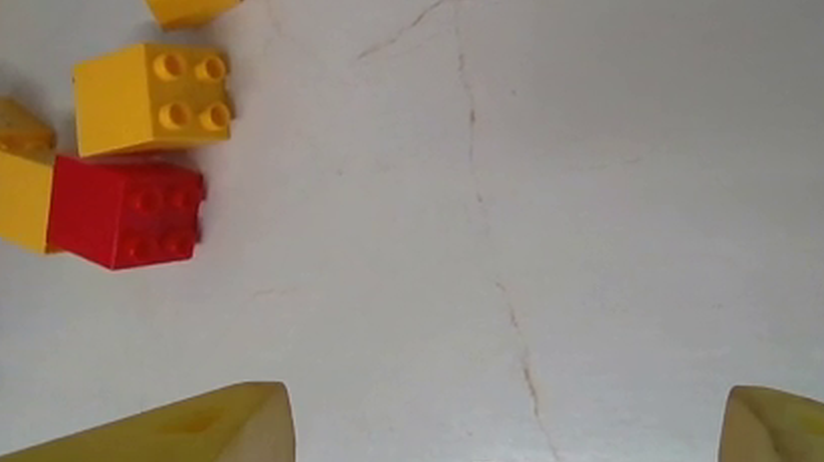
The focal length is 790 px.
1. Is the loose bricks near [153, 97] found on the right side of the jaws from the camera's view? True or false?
False
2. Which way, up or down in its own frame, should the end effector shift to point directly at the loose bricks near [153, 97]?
Down
